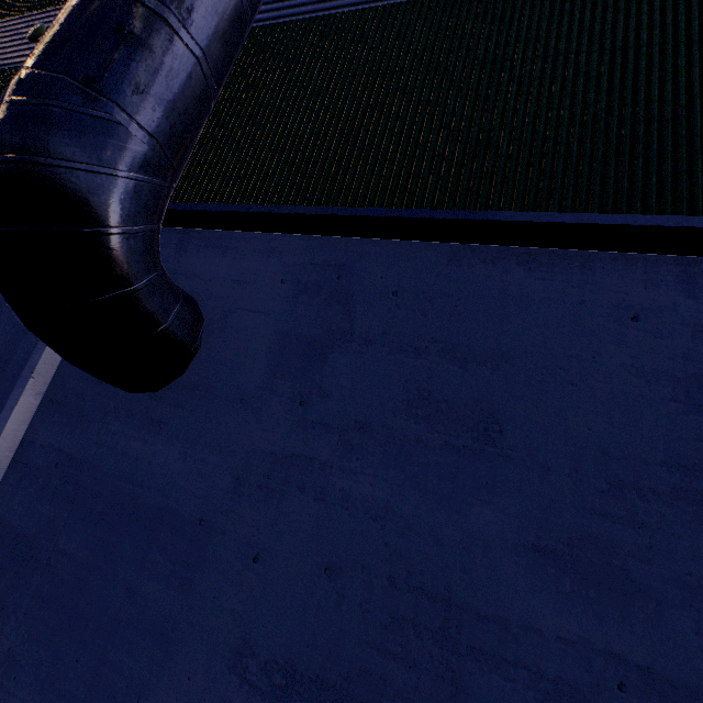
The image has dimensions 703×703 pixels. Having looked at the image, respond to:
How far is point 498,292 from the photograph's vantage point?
245 centimetres

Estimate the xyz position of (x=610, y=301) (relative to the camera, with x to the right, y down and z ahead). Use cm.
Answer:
(165, -32, 224)

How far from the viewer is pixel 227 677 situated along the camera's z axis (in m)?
2.09

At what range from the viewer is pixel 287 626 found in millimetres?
2102

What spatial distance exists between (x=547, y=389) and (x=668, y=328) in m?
0.78

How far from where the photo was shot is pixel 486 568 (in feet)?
6.37

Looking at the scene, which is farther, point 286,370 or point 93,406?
point 93,406

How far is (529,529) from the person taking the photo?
195cm

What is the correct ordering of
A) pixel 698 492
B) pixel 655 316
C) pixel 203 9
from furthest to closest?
pixel 203 9, pixel 655 316, pixel 698 492

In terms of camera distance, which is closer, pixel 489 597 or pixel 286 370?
pixel 489 597

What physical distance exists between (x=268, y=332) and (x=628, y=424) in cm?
246

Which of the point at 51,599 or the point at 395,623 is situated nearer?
the point at 395,623

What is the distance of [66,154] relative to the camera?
1.97 m

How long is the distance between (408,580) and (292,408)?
129 centimetres

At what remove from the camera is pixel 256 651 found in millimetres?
2100

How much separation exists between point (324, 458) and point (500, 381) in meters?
1.26

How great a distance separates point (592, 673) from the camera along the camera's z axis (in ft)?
5.56

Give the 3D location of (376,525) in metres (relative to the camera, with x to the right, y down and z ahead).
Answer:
(0.15, 1.07, 2.16)

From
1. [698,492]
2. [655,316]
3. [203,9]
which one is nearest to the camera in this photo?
[698,492]

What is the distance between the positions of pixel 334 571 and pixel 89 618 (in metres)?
1.81

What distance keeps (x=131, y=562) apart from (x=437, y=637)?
2110mm

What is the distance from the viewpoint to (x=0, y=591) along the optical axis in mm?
2686

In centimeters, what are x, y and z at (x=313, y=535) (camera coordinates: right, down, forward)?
(-24, 117, 223)
